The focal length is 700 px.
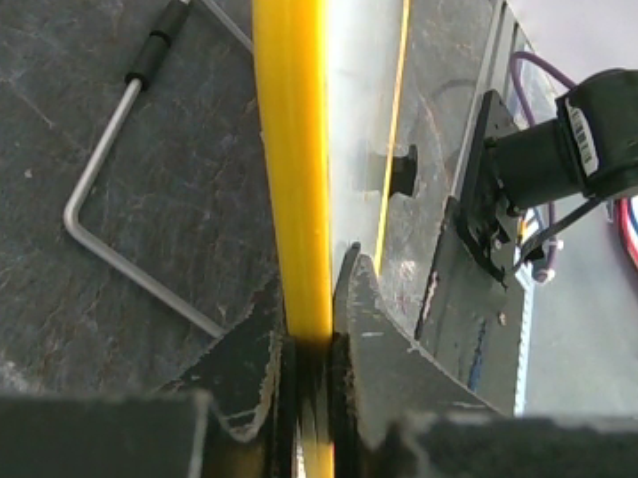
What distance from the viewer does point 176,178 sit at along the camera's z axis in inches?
11.48

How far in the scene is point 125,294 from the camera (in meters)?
0.256

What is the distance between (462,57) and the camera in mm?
613

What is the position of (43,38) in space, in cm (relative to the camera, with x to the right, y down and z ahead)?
(-10.3, -7.5, 25.5)

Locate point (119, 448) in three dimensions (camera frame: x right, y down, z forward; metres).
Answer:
(-0.009, 0.010, 0.033)

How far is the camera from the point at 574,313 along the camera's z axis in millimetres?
651

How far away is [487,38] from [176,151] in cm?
48.4

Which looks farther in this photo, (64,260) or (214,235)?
(214,235)

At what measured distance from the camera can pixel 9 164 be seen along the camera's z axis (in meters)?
0.232

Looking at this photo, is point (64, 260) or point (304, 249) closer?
point (304, 249)

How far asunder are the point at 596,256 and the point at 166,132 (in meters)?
0.597

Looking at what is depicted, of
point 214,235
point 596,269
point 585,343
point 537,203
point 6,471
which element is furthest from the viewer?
point 596,269

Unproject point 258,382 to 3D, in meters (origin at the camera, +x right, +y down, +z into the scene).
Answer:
(-0.007, 0.017, 0.085)

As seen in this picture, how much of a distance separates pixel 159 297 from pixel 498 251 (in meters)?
0.326

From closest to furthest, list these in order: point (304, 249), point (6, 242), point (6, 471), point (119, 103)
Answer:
point (6, 471)
point (304, 249)
point (6, 242)
point (119, 103)

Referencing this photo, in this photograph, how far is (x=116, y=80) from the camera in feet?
0.914

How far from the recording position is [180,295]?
0.277 metres

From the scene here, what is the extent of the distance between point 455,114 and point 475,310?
170 mm

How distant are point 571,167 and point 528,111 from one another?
235mm

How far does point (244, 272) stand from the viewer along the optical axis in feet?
1.021

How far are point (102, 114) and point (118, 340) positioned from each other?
0.285ft

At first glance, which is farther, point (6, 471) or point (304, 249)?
point (304, 249)

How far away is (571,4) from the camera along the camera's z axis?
30.69 inches
